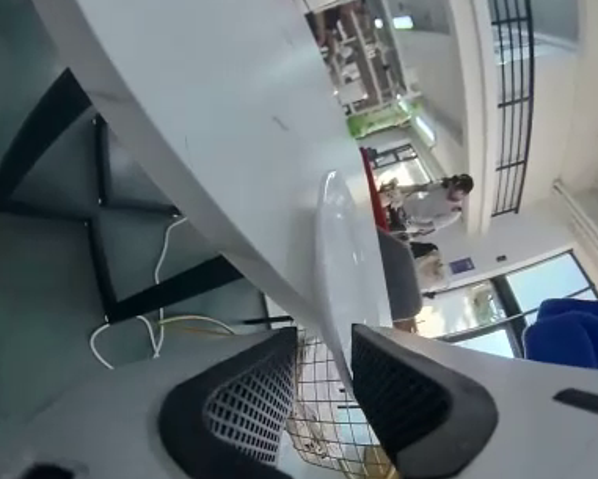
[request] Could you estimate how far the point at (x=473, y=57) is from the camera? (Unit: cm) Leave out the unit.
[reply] 208.3
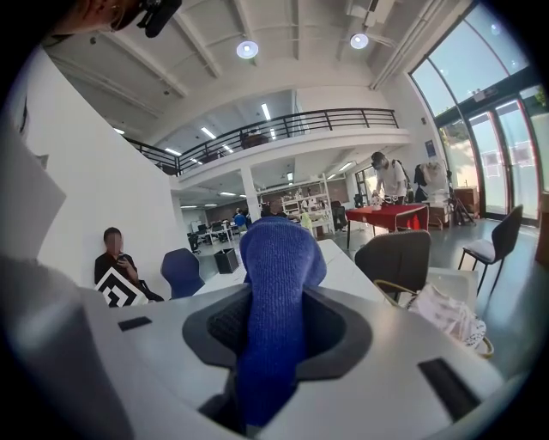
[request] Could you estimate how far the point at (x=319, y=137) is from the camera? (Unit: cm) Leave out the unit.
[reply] 300.5
